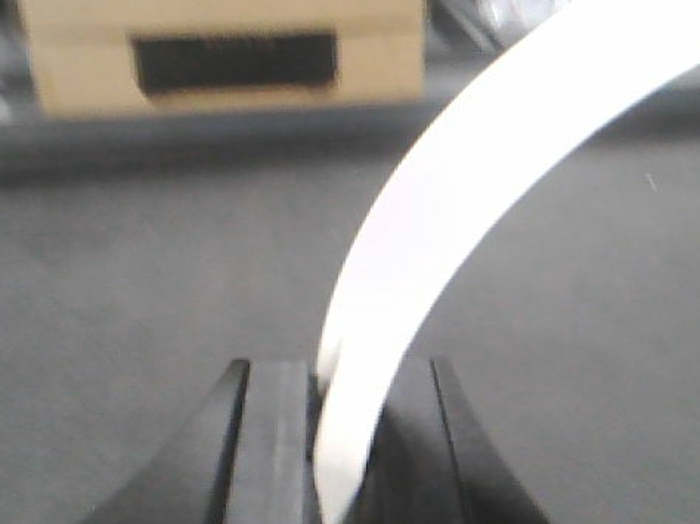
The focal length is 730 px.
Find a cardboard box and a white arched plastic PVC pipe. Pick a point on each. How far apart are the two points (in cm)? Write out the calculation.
Cardboard box: at (141, 3), depth ≈ 79.7 cm
White arched plastic PVC pipe: at (659, 21), depth ≈ 8.6 cm
Offset in the image plane ≈ 30.8 cm
Depth offset = 79.7 − 8.6 = 71.1 cm
Straight-line distance = √(offset in the image plane² + depth offset²) = √(30.8² + 71.1²) = 77.5 cm
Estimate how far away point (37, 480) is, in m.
0.506
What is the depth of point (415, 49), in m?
0.871
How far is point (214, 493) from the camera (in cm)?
7.9
